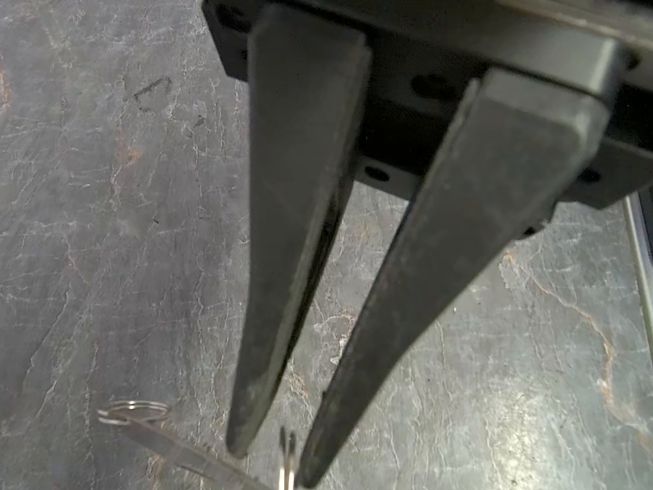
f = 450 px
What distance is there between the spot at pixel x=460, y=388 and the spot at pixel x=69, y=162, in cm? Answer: 35.5 cm
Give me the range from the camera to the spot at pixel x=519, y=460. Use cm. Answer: 27.1 cm
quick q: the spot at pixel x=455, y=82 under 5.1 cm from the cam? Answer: no
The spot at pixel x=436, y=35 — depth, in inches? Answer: 3.1 in
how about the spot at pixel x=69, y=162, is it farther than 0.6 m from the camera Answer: no
